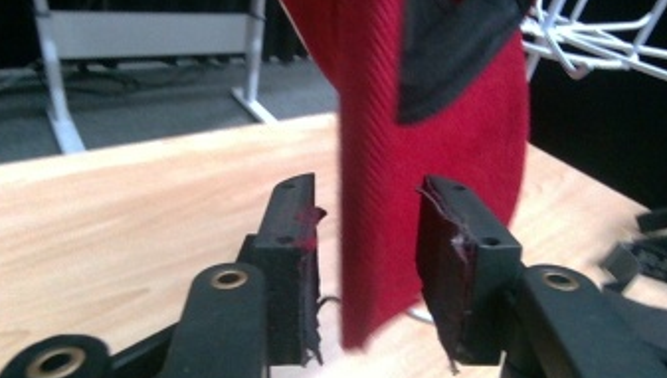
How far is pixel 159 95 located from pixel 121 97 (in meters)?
0.15

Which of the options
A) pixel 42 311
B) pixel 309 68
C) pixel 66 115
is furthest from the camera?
pixel 309 68

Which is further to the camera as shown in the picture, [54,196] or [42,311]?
[54,196]

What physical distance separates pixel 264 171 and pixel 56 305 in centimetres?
22.7

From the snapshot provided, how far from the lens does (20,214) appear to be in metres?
0.33

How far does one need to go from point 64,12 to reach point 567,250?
5.078 feet

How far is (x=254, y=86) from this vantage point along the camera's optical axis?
1.89 meters

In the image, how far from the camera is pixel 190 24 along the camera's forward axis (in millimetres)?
1613

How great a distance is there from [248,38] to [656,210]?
1.61 metres

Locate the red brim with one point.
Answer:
(384, 159)

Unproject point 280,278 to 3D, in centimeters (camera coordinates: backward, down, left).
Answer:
(-7.7, 1.6, 1.0)

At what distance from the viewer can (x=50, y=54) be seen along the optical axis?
53.69 inches

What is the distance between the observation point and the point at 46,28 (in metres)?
1.33

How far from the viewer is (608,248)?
1.487ft

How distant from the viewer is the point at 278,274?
7.7 centimetres

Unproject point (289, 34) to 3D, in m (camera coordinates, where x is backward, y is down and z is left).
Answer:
(-2.445, -0.872, 0.247)

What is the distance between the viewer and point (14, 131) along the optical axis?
1440 mm

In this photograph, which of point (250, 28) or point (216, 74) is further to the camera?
point (216, 74)
